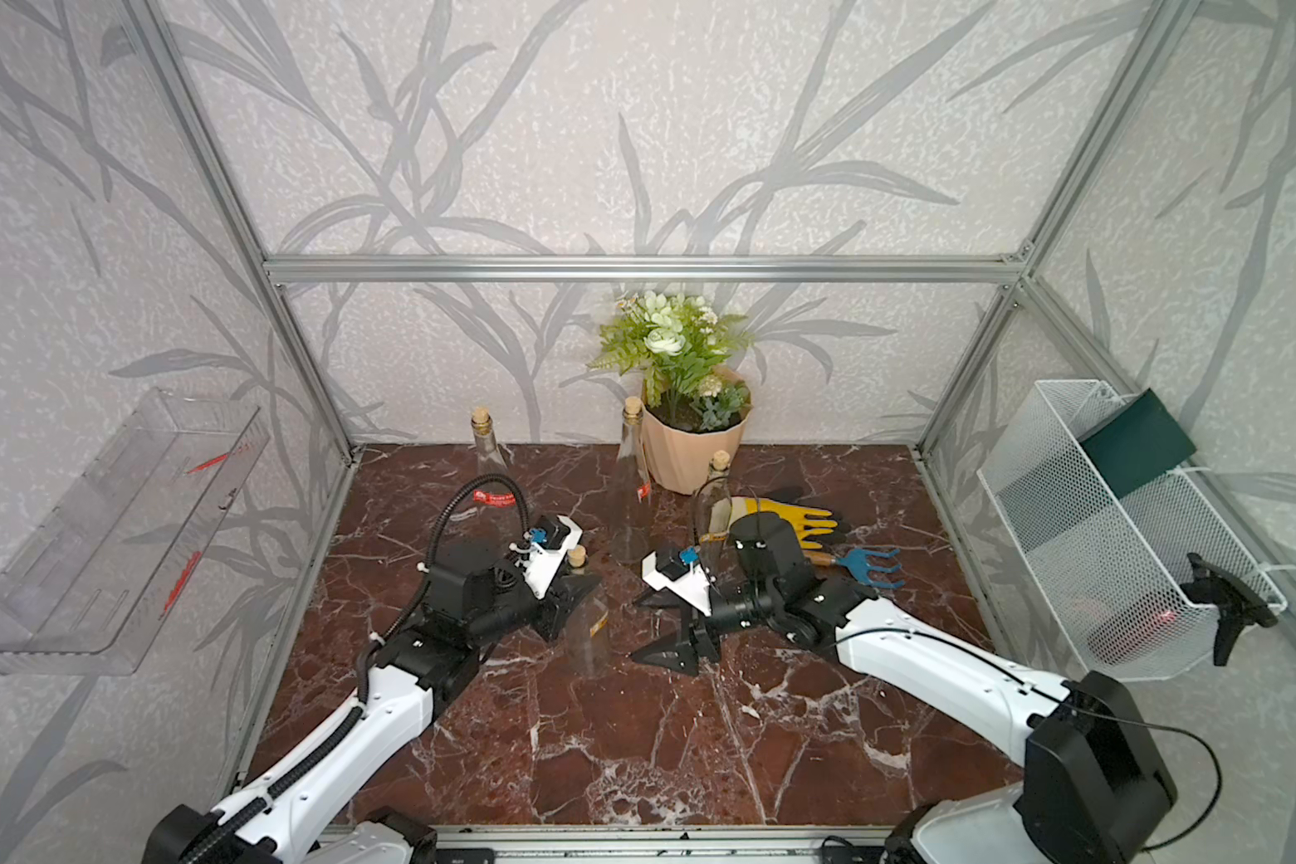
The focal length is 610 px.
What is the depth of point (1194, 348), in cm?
71.5
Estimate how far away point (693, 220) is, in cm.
93.0
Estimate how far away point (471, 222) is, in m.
0.924
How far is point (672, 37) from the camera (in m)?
0.754
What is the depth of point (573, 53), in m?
0.765
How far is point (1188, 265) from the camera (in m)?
0.720
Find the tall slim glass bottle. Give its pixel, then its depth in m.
(630, 495), 0.950 m
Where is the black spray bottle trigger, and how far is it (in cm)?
(1240, 604), 55.2 cm
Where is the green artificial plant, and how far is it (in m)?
(682, 348), 0.963 m
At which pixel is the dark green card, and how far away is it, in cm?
(1140, 441), 74.5 cm
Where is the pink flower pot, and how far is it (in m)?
(678, 460), 1.057 m
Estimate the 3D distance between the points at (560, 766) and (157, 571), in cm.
54.0
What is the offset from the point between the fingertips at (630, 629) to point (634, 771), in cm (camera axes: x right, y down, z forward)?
0.9, 21.3, 8.7
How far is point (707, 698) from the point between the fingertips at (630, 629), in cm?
23.9
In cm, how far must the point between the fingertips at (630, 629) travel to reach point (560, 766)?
24.8
